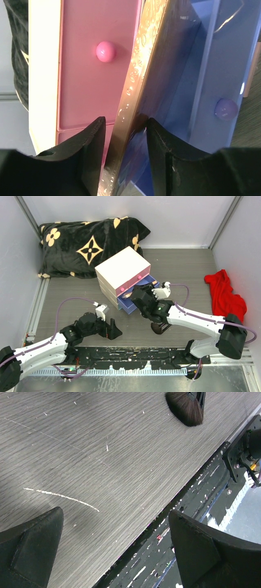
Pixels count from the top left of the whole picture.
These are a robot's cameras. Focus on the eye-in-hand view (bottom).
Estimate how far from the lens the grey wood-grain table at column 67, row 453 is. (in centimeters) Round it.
17 cm.
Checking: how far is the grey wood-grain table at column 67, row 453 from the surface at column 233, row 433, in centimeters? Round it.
36 cm.
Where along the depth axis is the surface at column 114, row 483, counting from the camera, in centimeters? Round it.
21 cm.
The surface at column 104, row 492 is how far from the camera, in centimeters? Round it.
20 cm.
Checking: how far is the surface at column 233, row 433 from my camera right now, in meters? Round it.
0.39 m.
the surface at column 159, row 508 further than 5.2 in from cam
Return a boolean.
True
